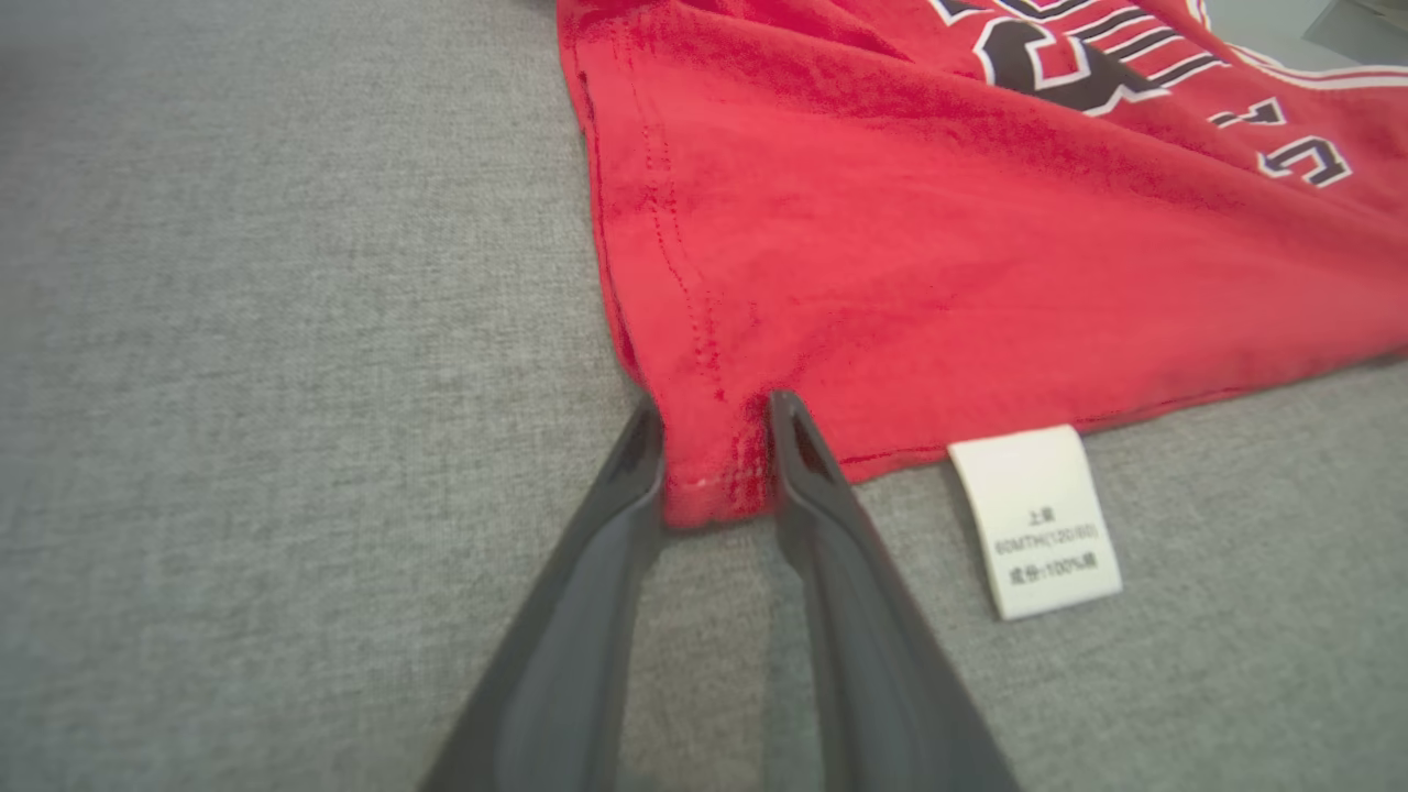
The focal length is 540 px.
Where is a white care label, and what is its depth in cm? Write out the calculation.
Pixel: (1024, 471)
Edges: (1012, 435), (1063, 606)
Apparent size = √((1063 − 1012)² + (606 − 435)²) = 178 px
Real size ≈ 3.2 cm
Depth = focal length × real size / apparent size = 540 × 3.2 / 178 = 9.7 cm
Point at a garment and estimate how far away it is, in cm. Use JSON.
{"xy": [985, 218], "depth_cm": 14.1}
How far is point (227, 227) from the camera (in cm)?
11.4
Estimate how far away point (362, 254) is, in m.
0.114
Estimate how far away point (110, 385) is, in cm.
9.1
